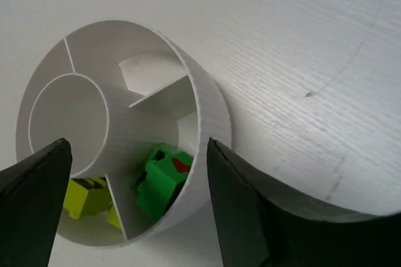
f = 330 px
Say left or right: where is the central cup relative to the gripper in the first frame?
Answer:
left
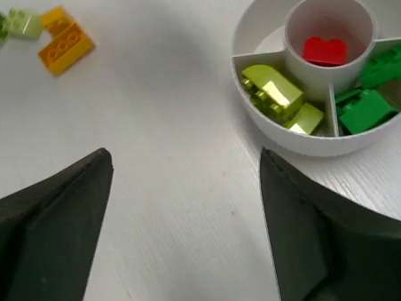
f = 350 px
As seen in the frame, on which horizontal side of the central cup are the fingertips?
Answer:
left
